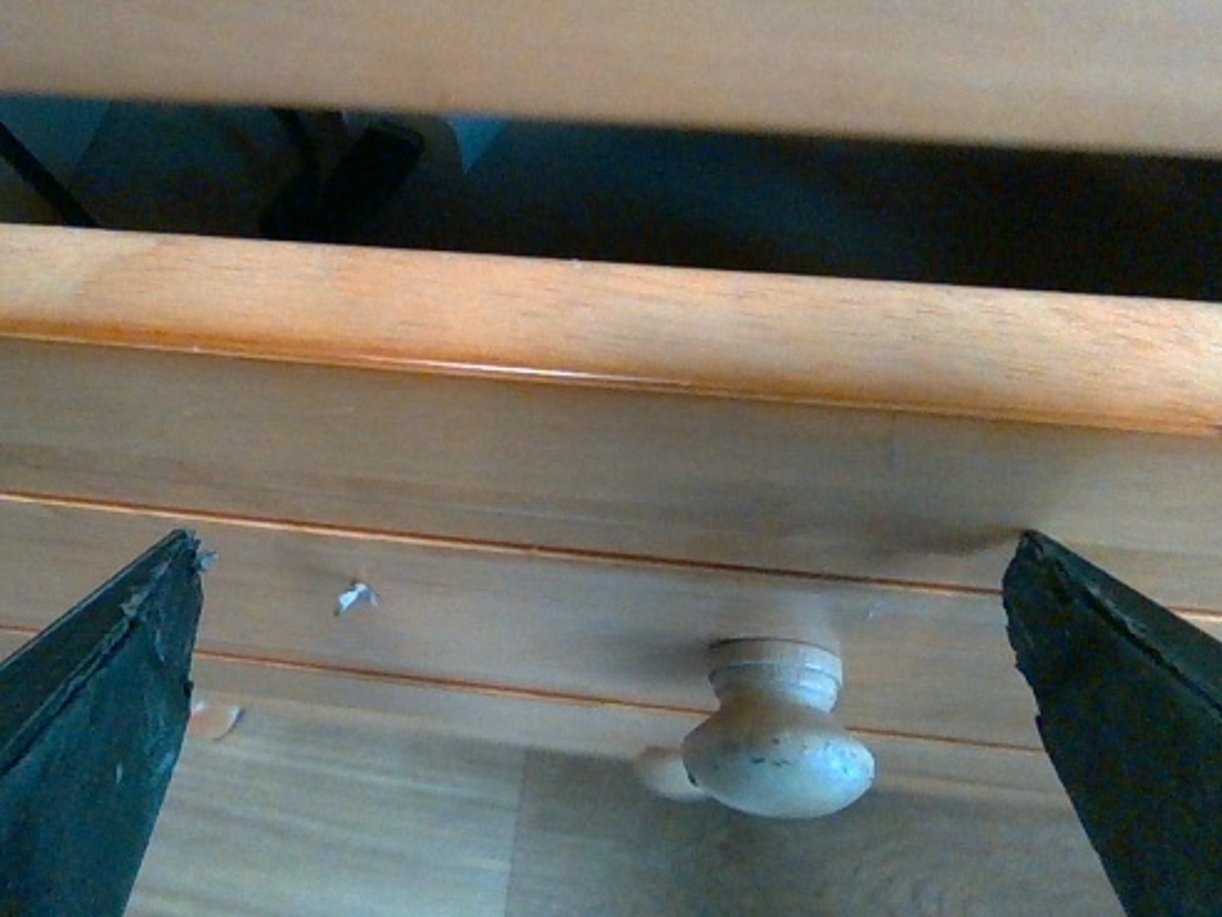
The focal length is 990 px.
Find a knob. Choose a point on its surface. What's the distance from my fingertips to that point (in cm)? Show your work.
Where the fingertips would meet: at (580, 554), depth ≈ 10.0 cm
Knob: at (776, 726), depth ≈ 11.5 cm
Ahead = object depth - fingertip depth = 11.5 - 10.0 = 1.5 cm
Right of the fingertips ≈ 2.4 cm
Down from the fingertips ≈ 2.4 cm
Total distance = √(ahead² + right² + down²) = √(1.5² + 2.4² + 2.4²) = 3.7 cm
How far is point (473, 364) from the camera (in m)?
0.08
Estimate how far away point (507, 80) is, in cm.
9.5
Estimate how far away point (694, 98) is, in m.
0.09
